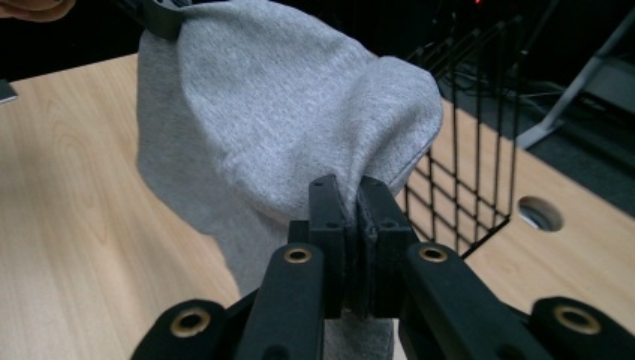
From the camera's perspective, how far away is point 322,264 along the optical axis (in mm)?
67

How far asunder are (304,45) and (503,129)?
1596mm

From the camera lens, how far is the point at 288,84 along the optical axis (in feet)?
0.603

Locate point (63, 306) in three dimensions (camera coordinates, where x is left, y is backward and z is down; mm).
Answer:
(206, -262, 103)

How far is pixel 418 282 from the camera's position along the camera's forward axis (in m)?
0.063

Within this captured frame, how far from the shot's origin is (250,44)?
18.4 cm

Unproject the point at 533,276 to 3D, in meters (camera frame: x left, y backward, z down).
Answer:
(-0.210, -0.313, 0.094)

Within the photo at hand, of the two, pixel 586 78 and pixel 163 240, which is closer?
pixel 163 240

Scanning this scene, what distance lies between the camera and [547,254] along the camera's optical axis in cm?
33.2

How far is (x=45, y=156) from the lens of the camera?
0.364m

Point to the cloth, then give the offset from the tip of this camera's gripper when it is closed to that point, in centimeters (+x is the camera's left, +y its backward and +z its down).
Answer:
[277,113], offset (3.0, -6.3, -4.2)

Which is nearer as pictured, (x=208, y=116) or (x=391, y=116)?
(x=391, y=116)

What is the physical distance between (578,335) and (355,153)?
7.4cm

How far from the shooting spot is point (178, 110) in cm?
19.1

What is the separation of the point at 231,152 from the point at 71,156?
31.2cm

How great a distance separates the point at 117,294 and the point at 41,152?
0.713 feet

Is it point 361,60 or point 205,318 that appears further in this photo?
point 361,60

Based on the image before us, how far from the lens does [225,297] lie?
27.4cm
